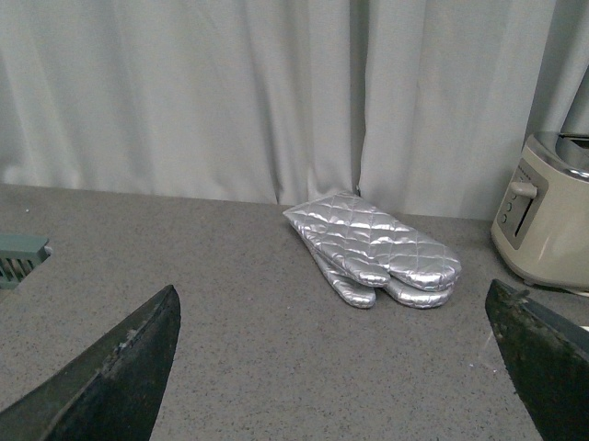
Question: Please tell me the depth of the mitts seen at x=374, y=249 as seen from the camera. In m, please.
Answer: 0.548 m

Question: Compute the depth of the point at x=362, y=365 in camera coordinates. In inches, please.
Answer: 16.2 in

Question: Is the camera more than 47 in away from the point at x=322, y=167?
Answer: no

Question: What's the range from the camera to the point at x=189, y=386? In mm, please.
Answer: 385 mm

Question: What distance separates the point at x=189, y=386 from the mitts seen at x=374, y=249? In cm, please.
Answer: 31.2 cm

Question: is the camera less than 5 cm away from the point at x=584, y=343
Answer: no

